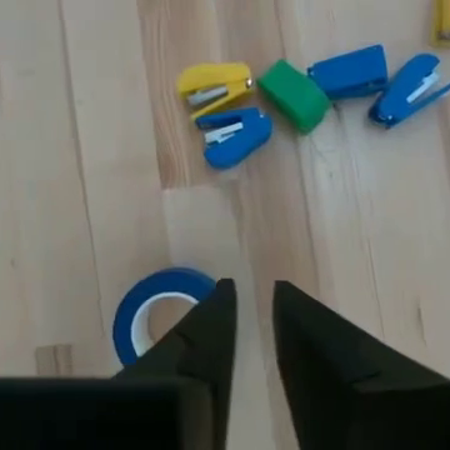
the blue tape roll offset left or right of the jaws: Left: 3 cm.
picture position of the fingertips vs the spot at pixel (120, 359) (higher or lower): Higher.
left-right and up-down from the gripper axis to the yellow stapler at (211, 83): Left: 1 cm; up: 5 cm.
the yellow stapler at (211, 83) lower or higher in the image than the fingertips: Higher.
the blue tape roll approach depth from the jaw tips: 8 cm.
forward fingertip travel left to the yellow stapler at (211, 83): 13 cm.
